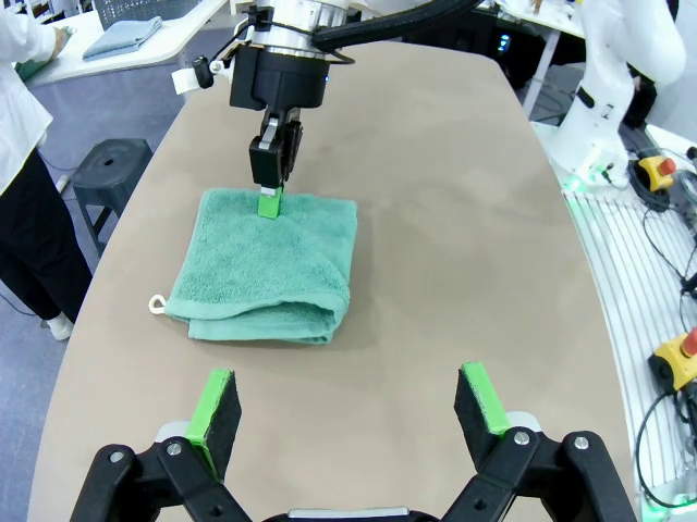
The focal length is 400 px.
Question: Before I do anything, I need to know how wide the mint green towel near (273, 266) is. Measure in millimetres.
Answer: 176 mm

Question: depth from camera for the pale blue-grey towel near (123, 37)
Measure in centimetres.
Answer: 75.7 cm

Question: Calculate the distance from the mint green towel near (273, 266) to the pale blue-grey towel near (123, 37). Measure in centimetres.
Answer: 83.4 cm

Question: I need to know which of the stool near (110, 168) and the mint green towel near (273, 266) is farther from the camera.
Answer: the stool

